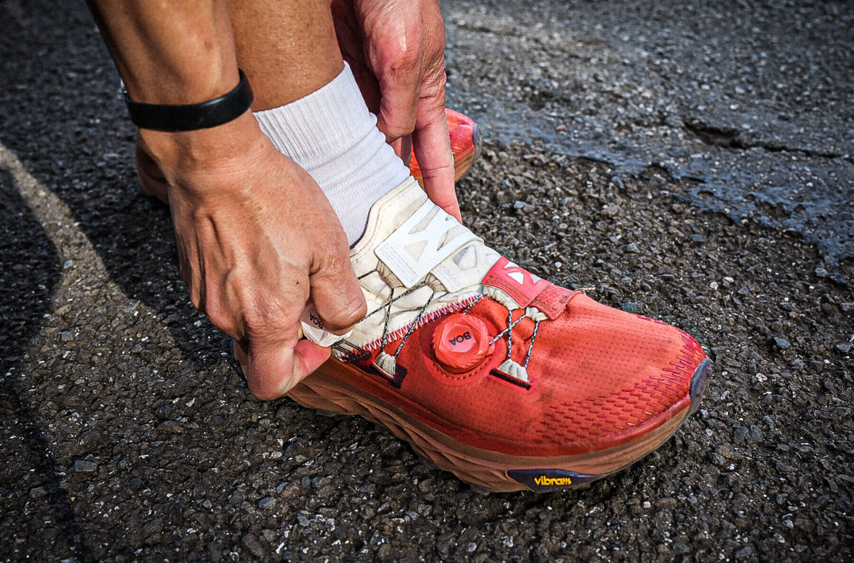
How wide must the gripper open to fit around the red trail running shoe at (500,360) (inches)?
4.2in
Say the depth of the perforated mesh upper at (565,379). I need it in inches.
16.2in
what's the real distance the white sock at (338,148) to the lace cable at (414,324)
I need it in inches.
3.8in
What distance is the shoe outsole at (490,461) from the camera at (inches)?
16.4in
